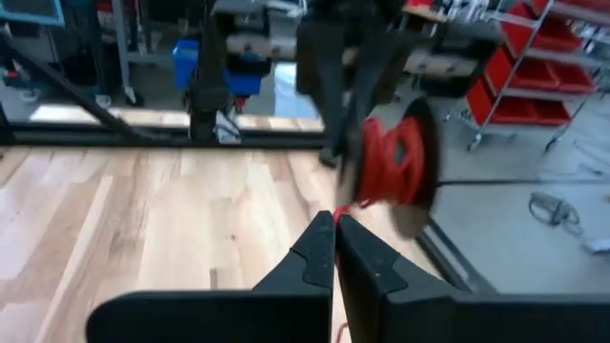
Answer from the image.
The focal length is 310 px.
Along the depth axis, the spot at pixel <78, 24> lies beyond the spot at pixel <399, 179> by 71.9 inches.
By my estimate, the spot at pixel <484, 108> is 109.0 inches from the camera.
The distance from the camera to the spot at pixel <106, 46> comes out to 83.0 inches.
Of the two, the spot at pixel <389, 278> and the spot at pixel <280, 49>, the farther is the spot at pixel <280, 49>.
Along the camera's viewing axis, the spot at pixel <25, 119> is 24.2 inches out.
